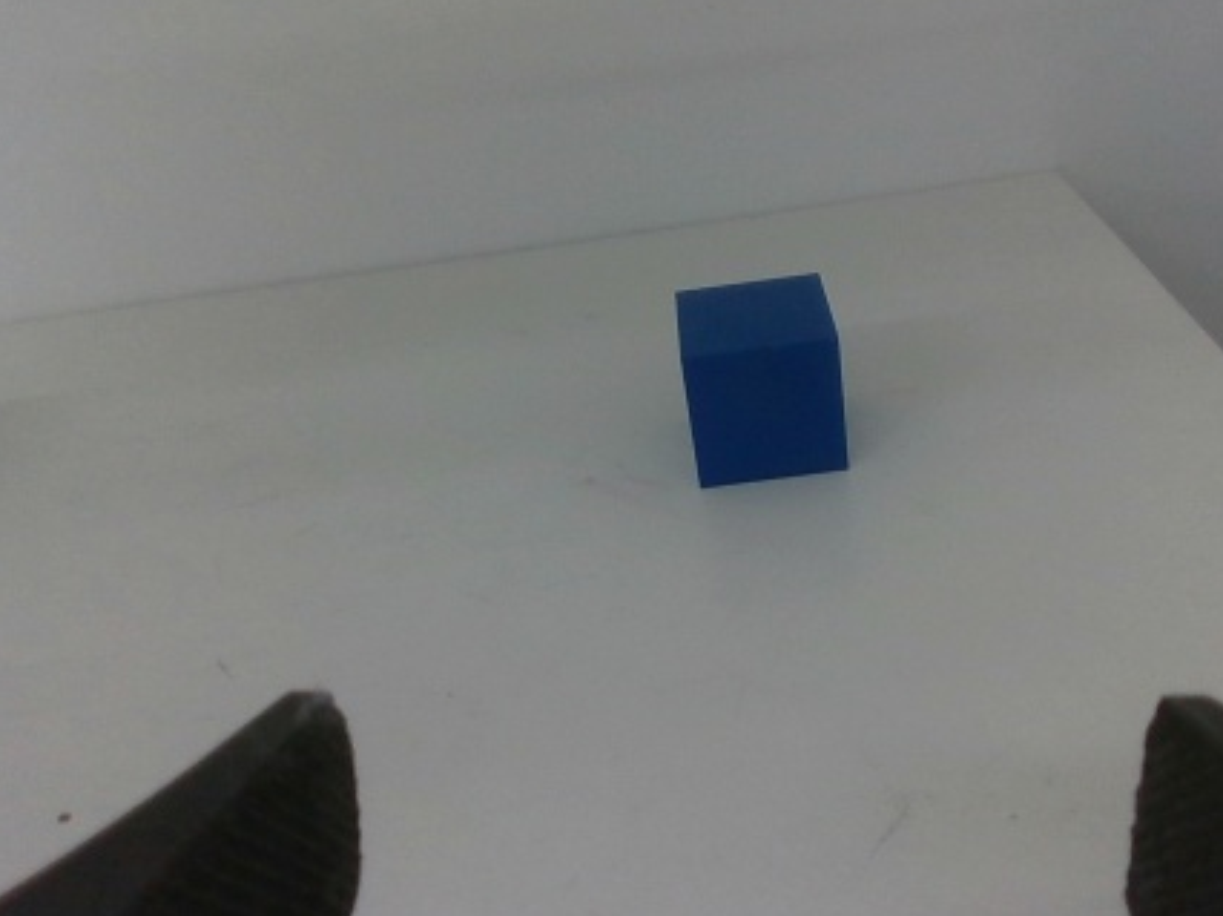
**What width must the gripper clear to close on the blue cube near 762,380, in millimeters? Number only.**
50

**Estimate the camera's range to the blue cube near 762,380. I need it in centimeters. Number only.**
41.4

